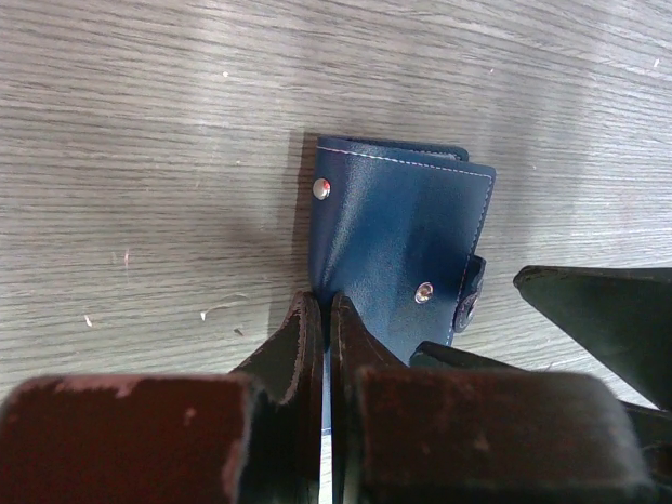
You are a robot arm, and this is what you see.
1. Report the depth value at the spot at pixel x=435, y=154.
161 millimeters
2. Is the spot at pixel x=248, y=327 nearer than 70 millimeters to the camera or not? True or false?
false
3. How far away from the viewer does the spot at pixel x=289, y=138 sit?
140 millimeters
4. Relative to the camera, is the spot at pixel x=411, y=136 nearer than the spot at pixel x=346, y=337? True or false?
false
